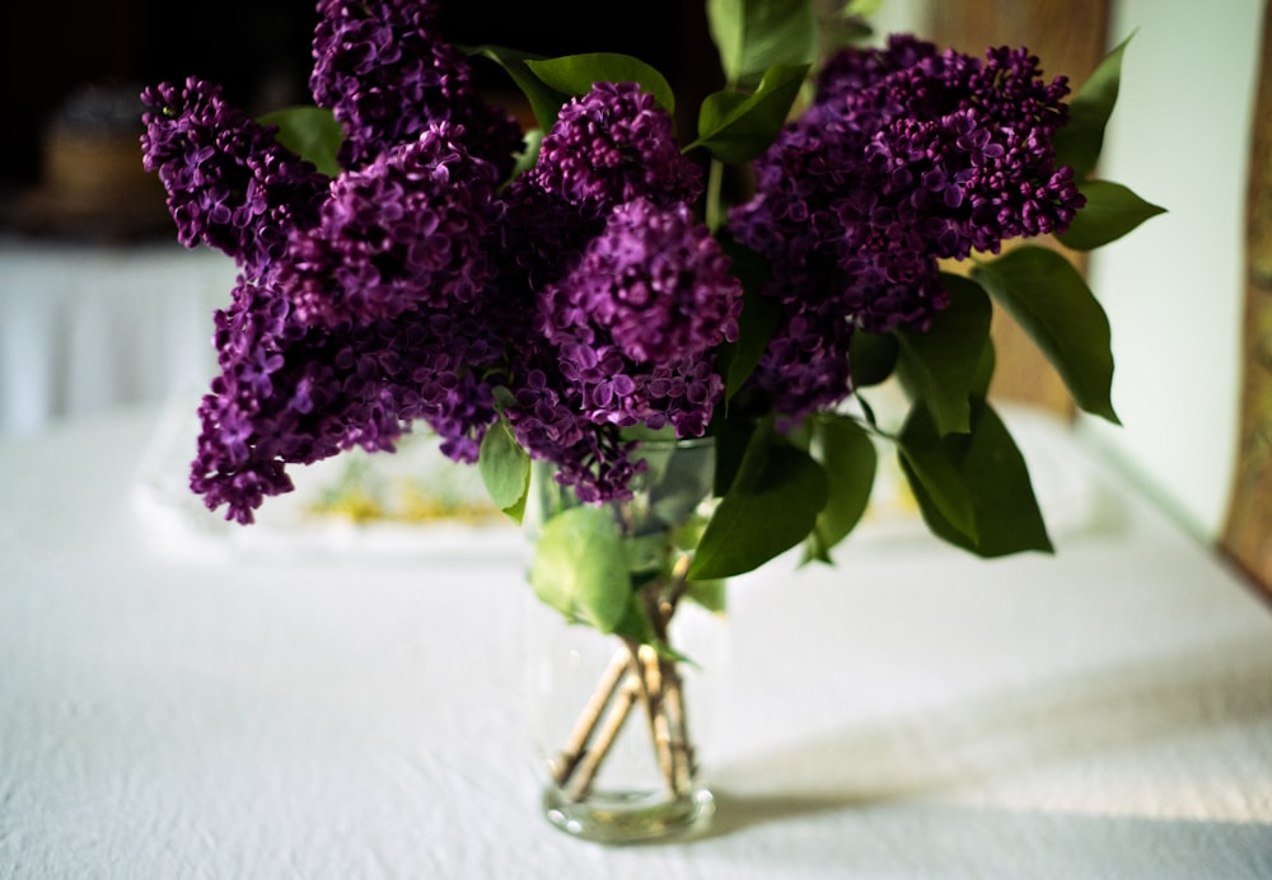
Estimate depth: the clear glass vase located at x=630, y=679. Answer: 86.5 cm
Which is the far one, the lilac blossom cluster located at x=612, y=289 or the green leaf located at x=1057, y=319? Answer: the green leaf
Give me the range from the camera to the surface at x=1147, y=641. Answer: 104.5 cm
Who's closer to the camera, the purple lilac flower located at x=898, y=192 or the surface at x=244, y=647? Answer: the purple lilac flower located at x=898, y=192
What's the camera-distance offset of the surface at x=372, y=663 beyond the surface at x=971, y=211? Answer: 32.3 cm
If you stretched a string from the purple lilac flower located at x=898, y=192 straight to the lilac blossom cluster located at x=612, y=289, how long would it be? Answer: 13.0 cm
Length of the straight line joining the green leaf located at x=1057, y=319 and the surface at x=971, y=211? Answer: 8.6 cm
